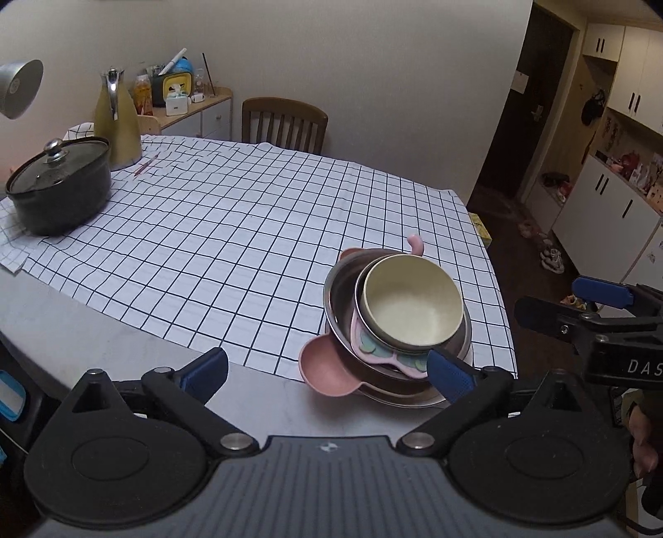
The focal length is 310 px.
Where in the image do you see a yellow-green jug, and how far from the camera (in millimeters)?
[116, 124], 585 millimeters

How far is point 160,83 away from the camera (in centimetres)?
96.5

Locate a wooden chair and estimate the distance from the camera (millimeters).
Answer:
(284, 124), 1350 millimeters

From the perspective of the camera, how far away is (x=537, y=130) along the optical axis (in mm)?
2297

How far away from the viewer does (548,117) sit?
2.161 meters

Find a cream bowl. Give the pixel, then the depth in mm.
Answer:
[410,306], 353 mm

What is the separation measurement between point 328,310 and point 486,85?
1.345 meters

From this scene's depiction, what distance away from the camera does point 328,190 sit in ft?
2.284

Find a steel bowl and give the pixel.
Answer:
[338,290]

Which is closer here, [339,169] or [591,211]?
[339,169]

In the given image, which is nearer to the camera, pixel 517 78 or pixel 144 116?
pixel 144 116

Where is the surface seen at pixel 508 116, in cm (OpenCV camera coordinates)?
(171.8, -150.7, 230.5)

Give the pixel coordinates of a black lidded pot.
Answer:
(58,186)

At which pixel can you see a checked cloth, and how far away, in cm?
[232, 232], 52.9 cm

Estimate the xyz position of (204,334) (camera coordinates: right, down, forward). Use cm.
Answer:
(-15.5, 7.4, 36.8)

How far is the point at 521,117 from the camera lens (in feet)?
7.445

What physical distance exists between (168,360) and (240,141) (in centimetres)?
139.2

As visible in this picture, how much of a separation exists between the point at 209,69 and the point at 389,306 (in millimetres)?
1489

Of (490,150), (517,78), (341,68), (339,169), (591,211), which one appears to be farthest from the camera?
(490,150)

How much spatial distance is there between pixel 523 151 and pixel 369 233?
2.910 metres

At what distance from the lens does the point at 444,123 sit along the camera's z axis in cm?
123.1

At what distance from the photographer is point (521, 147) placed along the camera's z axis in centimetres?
245.6

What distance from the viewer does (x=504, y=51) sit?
36.24 inches
